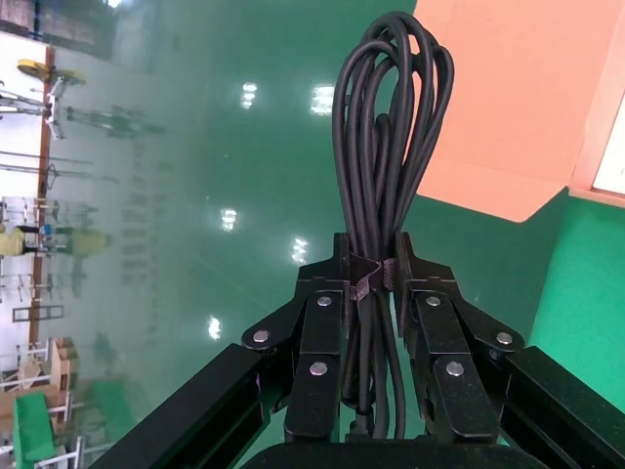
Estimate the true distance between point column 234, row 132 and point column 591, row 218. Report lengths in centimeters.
about 69.0 cm
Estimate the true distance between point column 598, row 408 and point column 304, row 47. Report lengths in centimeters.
about 71.6 cm
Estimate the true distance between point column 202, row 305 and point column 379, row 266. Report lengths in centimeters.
about 94.2 cm
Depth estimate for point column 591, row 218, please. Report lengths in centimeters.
about 38.6 cm
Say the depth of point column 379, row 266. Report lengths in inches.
about 6.1 in
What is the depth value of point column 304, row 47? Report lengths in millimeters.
about 704 mm
